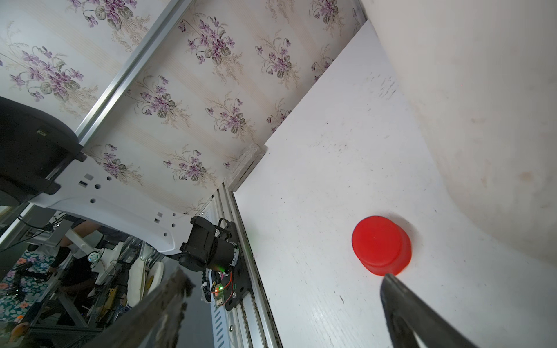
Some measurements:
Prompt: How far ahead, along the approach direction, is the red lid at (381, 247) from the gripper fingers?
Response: ~0.123 metres

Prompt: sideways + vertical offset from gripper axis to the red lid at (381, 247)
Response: 0.128 metres right, 0.104 metres down

